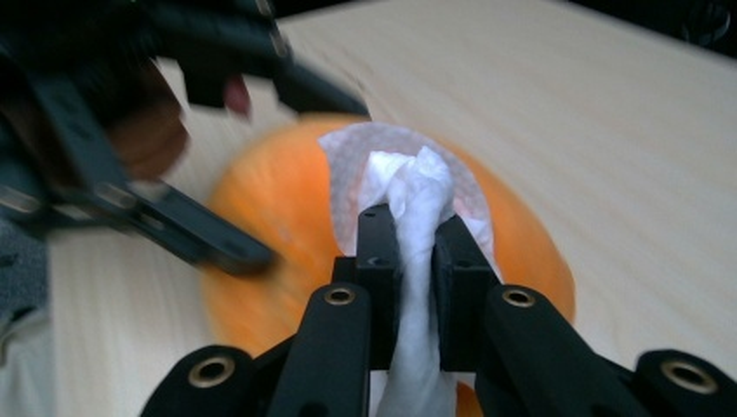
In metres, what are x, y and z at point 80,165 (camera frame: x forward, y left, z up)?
(0.105, 0.081, 0.012)

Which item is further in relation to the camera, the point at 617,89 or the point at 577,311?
the point at 617,89

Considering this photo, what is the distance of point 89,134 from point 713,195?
0.34 meters

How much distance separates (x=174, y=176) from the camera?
0.28 metres

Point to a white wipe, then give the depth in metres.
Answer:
[409,195], 0.093 metres

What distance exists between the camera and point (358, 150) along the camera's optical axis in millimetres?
111

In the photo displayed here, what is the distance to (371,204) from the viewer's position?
0.325 feet

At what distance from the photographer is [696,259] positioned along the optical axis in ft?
0.71

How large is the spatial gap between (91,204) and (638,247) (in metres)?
0.27

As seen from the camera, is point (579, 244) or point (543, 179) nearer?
point (579, 244)

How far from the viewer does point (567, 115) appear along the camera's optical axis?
0.32 m

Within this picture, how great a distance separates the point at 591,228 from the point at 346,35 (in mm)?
339

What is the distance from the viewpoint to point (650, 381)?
0.168 ft

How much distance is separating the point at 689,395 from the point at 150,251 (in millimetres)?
252

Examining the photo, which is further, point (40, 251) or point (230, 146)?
point (40, 251)

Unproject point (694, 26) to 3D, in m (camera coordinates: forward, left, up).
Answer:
(1.294, -1.122, 0.625)

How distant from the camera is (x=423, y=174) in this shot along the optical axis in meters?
0.10

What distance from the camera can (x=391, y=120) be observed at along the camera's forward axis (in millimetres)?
319
